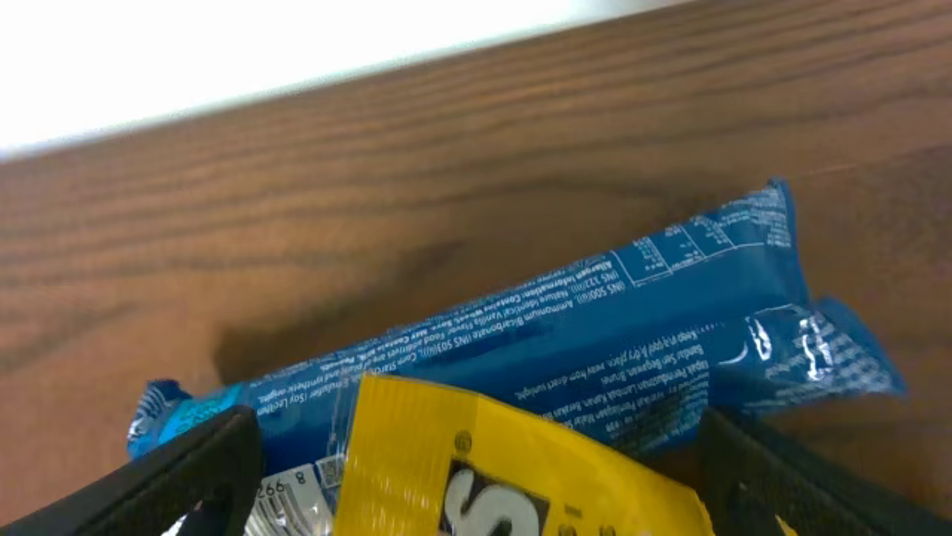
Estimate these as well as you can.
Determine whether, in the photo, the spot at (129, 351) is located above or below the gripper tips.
The spot at (129, 351) appears above the gripper tips in the photo.

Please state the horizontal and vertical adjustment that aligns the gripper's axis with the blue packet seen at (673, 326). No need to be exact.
The in-plane displacement from the gripper axis to the blue packet seen at (673, 326) amounts to 39 millimetres to the right and 22 millimetres up.

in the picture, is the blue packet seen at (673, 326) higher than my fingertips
Yes.

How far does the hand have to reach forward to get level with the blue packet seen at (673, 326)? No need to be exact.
Along where the gripper points, the separation between its tips and the blue packet seen at (673, 326) is 8 millimetres.

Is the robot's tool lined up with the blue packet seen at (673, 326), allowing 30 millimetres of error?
No.

